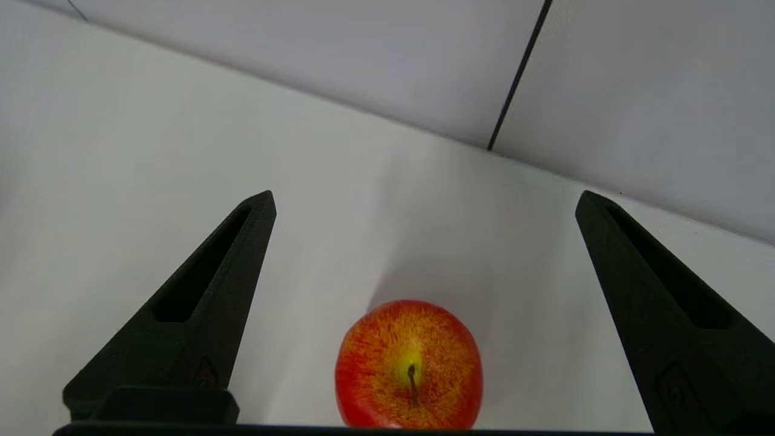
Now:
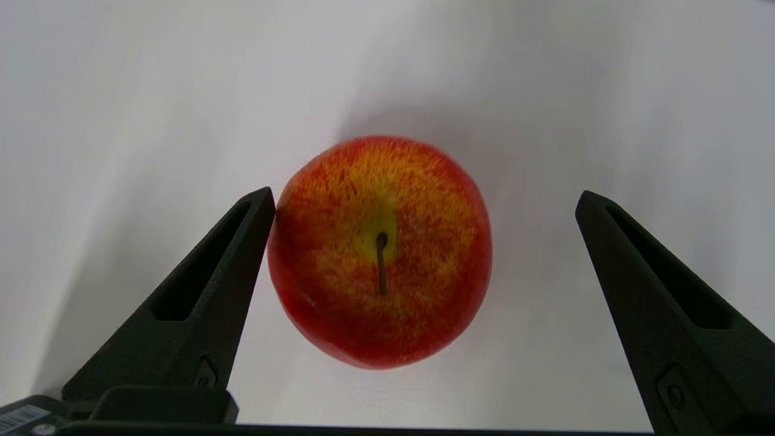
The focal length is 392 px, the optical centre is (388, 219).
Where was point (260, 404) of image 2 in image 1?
out of view
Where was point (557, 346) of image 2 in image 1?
out of view
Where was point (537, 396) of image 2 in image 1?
out of view
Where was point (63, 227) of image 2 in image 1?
hidden
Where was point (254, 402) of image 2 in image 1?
out of view
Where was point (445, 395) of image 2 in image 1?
out of view
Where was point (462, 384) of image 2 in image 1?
out of view
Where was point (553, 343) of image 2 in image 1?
out of view
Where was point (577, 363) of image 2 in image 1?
out of view
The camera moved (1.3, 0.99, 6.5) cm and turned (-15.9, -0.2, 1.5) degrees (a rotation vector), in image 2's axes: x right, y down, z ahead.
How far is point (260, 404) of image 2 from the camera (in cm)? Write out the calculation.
In image 1: out of view, so can't triangulate
Depth ~ 19.6 cm
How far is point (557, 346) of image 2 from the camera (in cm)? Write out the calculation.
In image 1: out of view, so can't triangulate
Depth ~ 20.4 cm
